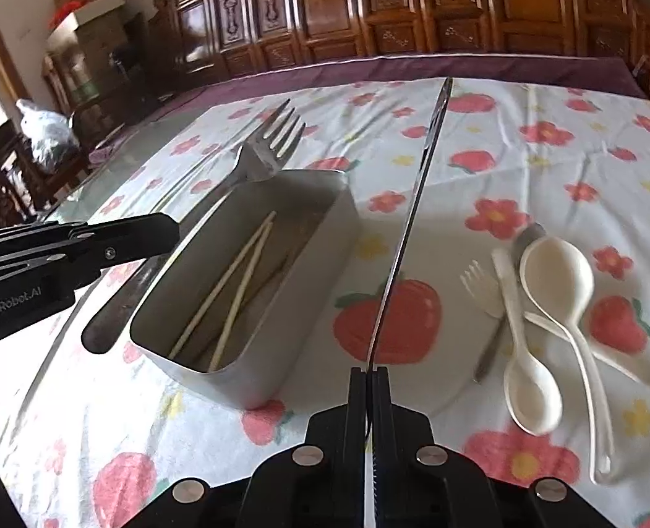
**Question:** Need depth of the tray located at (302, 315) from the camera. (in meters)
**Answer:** It's about 0.273m away.

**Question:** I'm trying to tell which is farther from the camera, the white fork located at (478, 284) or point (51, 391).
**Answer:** Point (51, 391).

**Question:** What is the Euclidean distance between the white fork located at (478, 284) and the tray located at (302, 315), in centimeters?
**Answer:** Best guess: 13.3cm.

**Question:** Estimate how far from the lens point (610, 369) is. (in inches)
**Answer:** Maybe 7.4in.

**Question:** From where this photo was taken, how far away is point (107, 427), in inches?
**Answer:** It's about 10.8in away.

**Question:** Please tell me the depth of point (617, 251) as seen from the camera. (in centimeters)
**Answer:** It's 24.6cm away.

